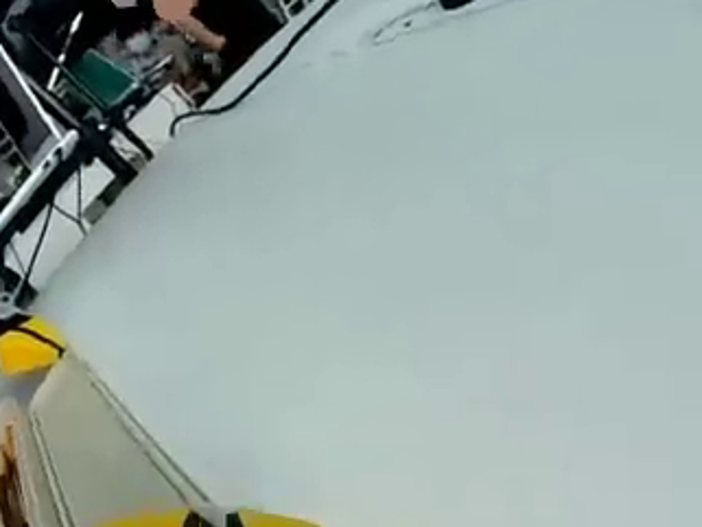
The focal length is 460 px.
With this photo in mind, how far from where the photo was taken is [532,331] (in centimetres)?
11.3

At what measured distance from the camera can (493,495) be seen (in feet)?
0.289

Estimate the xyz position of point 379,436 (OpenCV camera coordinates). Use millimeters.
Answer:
(9, 44, 116)

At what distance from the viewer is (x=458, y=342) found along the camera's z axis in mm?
124

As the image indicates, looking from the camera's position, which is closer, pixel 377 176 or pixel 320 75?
pixel 377 176

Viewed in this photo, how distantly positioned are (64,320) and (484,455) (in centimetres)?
39.4

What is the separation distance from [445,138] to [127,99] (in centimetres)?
176.5

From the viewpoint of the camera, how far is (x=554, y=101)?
6.82 inches

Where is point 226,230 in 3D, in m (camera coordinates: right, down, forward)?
(-0.075, -0.020, 0.272)

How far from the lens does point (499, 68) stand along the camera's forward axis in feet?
0.712

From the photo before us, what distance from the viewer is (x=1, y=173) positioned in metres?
3.881

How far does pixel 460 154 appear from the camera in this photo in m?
0.187

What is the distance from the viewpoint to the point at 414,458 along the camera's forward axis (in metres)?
0.105

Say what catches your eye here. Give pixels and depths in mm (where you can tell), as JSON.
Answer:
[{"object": "black cable", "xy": [285, 51]}, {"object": "table", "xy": [571, 219], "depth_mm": 129}, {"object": "lid", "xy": [95, 434], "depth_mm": 188}]

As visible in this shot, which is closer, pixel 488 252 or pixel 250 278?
pixel 488 252

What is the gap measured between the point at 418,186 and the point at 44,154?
0.678m

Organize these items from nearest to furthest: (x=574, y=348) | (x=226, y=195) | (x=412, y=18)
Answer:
(x=574, y=348) → (x=226, y=195) → (x=412, y=18)

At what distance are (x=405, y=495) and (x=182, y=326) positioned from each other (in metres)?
0.157
